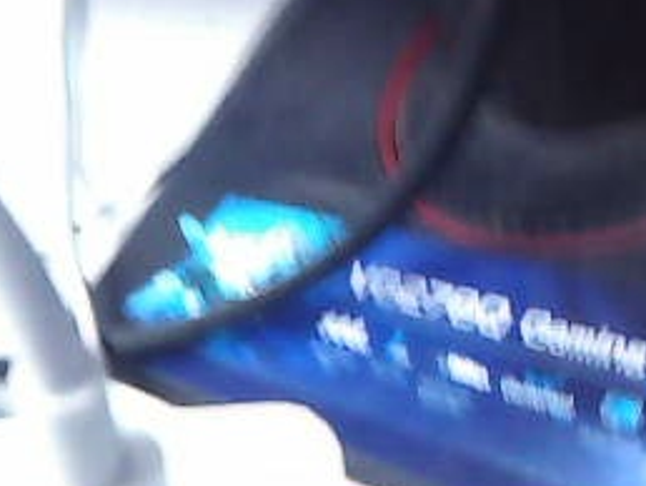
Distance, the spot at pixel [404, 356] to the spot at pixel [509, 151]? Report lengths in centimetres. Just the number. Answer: 6.2
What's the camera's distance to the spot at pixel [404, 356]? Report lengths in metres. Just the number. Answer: 0.262
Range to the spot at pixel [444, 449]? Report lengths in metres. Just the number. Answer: 0.241
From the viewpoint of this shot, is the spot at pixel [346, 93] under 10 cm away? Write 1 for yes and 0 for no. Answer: 0
